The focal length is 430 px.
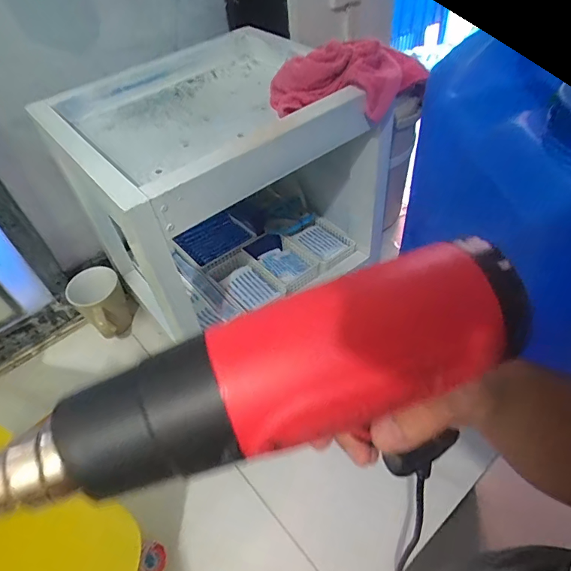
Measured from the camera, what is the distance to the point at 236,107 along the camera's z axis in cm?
55.4

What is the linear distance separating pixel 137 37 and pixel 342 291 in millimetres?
610

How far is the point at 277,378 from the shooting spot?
0.620 feet

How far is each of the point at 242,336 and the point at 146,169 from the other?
13.21 inches

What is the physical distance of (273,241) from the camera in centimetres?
71.9

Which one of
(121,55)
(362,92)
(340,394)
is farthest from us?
(121,55)

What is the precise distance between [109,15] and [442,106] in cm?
46.8

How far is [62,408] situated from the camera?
190mm

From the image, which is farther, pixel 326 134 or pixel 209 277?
pixel 209 277

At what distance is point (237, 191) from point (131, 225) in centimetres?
11.1

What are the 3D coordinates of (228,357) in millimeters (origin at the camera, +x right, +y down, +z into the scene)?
(-26, 32, 194)

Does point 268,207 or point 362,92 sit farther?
point 268,207

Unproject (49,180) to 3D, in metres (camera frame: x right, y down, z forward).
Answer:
(-0.353, -0.156, 0.640)

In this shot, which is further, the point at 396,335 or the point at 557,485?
the point at 557,485

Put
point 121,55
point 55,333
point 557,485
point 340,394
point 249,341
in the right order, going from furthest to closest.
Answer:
point 55,333, point 121,55, point 557,485, point 249,341, point 340,394

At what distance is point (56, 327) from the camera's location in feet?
2.414

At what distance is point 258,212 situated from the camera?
0.736 m

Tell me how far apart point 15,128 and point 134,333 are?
350 millimetres

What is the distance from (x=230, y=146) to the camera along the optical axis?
0.464 m

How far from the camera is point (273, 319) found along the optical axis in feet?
0.706

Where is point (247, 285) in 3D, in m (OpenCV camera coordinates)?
(-0.059, 0.001, 0.668)

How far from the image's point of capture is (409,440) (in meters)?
0.230

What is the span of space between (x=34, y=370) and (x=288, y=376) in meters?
0.686
